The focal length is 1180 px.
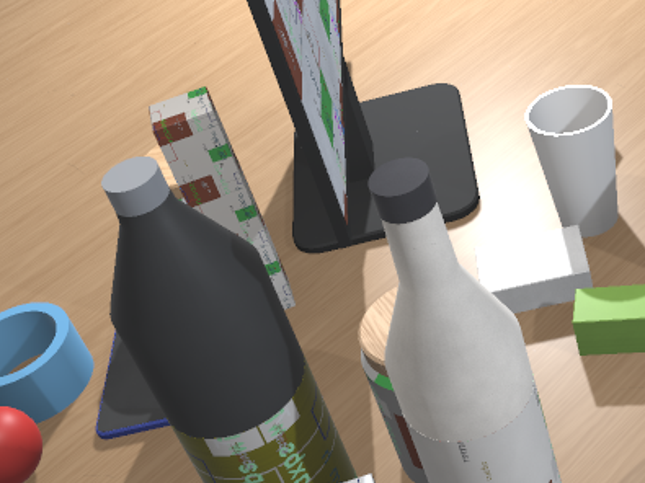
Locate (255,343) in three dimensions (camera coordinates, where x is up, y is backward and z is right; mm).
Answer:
(-56, -650, -36)

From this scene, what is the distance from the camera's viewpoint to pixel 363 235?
3.366 ft

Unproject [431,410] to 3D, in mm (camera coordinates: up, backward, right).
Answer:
(-89, -614, 57)

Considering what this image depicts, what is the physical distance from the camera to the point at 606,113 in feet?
2.899

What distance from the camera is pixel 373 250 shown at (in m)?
1.021

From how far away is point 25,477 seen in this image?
91.0cm

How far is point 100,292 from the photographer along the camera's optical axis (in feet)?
3.577

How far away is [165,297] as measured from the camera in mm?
625

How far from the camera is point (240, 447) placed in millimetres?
681

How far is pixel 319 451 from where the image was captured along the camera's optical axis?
714 millimetres
